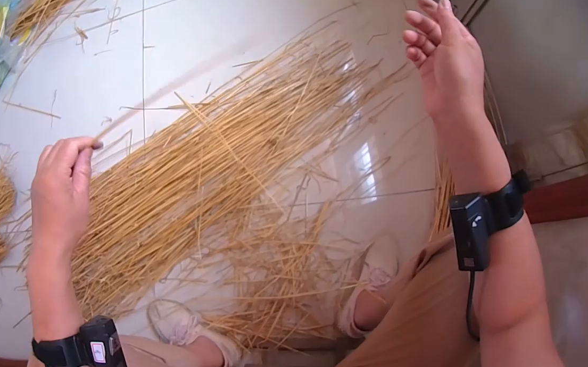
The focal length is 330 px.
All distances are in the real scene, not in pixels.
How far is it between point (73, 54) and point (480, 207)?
3.415 feet

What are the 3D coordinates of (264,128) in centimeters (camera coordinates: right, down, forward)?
(-6.5, -12.4, 73.7)

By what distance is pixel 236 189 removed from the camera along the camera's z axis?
71.8 centimetres

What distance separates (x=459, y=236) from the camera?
0.855 ft

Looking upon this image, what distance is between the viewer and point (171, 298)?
2.257ft

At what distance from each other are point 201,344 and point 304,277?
0.875ft

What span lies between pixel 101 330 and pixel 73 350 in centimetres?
4.6

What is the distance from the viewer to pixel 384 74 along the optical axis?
2.724ft

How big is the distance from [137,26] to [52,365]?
0.894 metres

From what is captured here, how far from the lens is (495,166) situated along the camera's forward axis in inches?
10.17

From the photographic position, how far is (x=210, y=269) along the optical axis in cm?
69.2

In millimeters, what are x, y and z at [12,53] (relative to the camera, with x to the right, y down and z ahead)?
(-887, -467, 720)

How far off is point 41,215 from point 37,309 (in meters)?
0.098

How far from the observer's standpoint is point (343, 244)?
0.744 metres

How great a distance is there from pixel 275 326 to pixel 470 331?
18.84 inches

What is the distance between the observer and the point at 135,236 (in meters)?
0.665

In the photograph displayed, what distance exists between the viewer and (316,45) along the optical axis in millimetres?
817

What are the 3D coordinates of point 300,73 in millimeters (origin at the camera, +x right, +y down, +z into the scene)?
(26, -272, 786)
